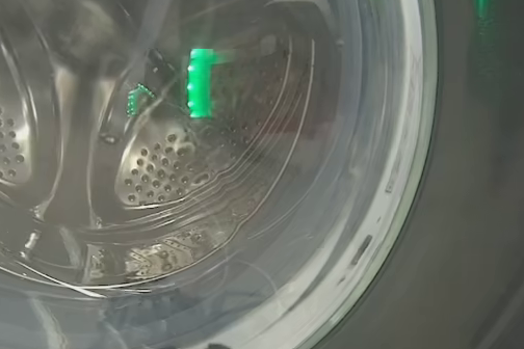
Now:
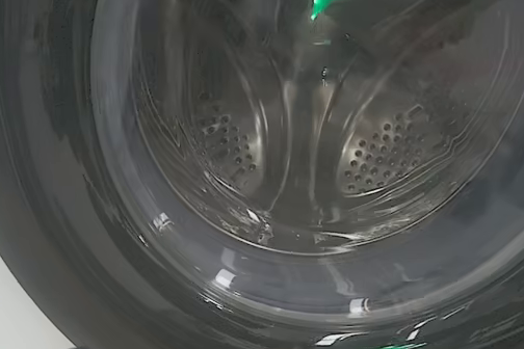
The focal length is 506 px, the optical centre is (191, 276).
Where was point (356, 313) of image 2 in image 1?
out of view
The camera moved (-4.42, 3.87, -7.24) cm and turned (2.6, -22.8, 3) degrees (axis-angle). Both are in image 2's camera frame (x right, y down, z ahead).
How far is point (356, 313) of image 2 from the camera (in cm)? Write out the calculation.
In image 1: out of view, so can't triangulate
Depth by eye ~ 37.5 cm
